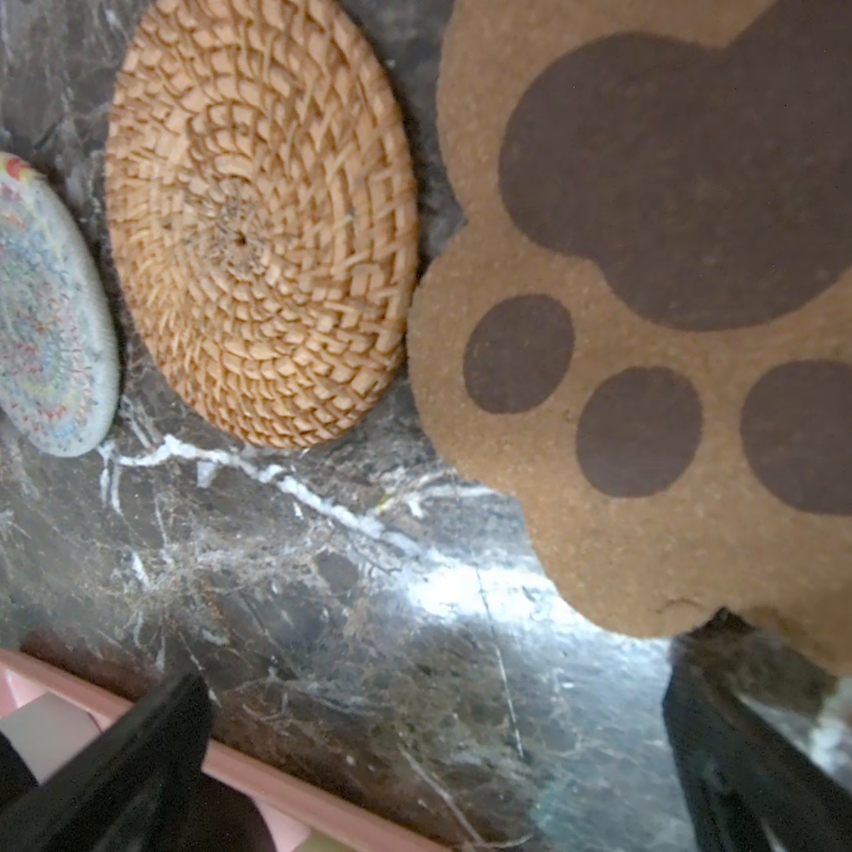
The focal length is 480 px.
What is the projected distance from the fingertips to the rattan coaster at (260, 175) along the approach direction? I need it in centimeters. That'd be 6.4 cm.
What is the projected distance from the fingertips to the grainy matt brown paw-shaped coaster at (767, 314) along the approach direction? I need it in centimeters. That'd be 1.0 cm.
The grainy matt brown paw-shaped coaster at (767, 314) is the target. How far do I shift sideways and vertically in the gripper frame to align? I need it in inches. Shift 2.0 in right and 2.7 in up.
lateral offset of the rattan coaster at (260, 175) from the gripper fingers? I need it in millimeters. It's 40 mm left.
